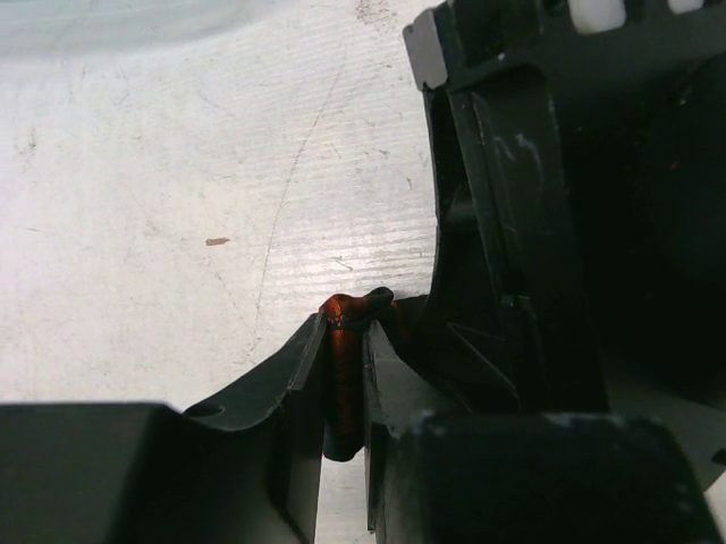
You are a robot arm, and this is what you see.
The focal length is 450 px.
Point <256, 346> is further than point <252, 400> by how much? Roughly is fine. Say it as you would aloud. one hundred thirty-one millimetres
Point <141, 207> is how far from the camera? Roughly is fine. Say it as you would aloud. two hundred twenty-five millimetres
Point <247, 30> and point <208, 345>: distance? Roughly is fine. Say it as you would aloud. one hundred fifty-five millimetres
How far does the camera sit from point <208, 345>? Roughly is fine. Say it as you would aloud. two hundred sixteen millimetres
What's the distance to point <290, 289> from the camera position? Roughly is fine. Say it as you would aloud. two hundred eight millimetres
